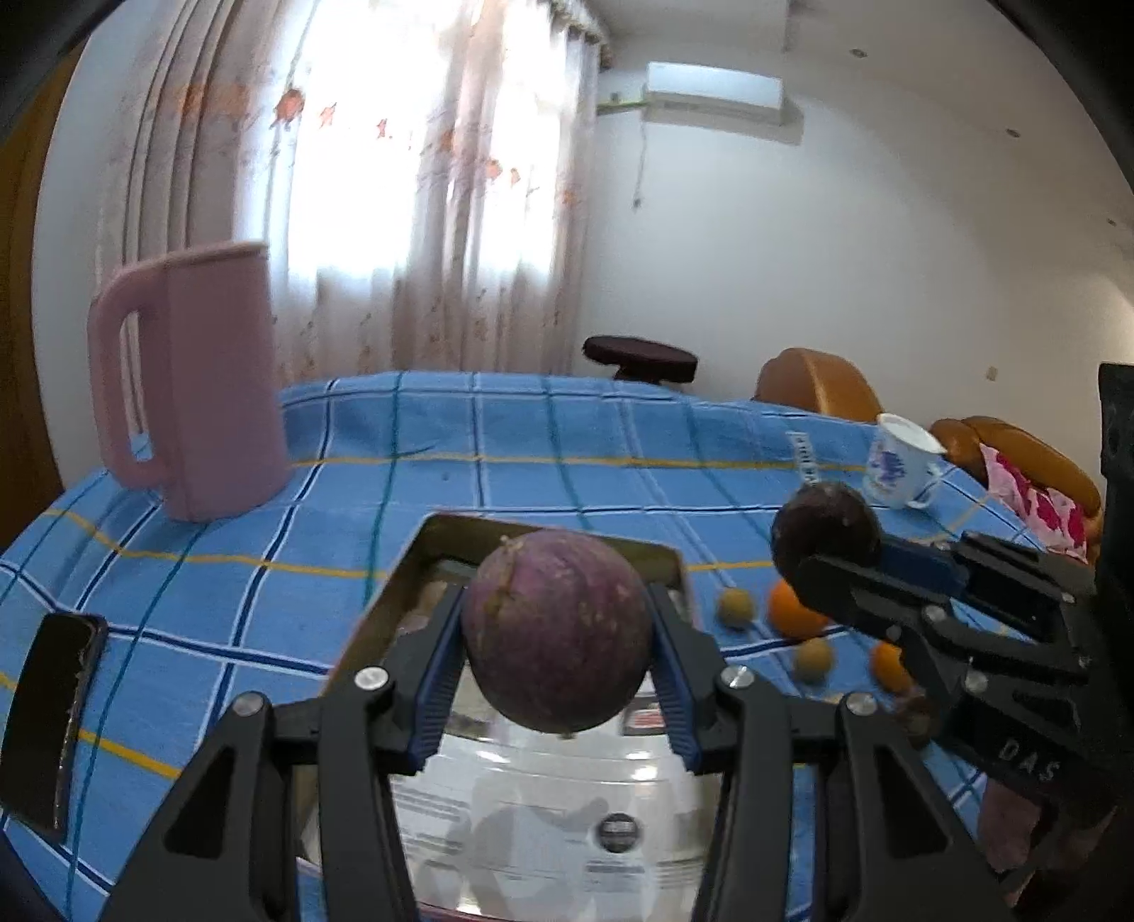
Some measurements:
**Question:** A mislabeled point sits on the small dull-green round fruit @ (x=813, y=654) although it was supposed to mark the purple fruit @ (x=557, y=625). Is the mistake an offset to the left or right?
**Answer:** Right.

**Question:** A guess about which side of the small dull-green round fruit @ (x=813, y=654) the purple fruit @ (x=557, y=625) is on turned out incorrect. Which side was guessed, left or right?
**Answer:** Right.

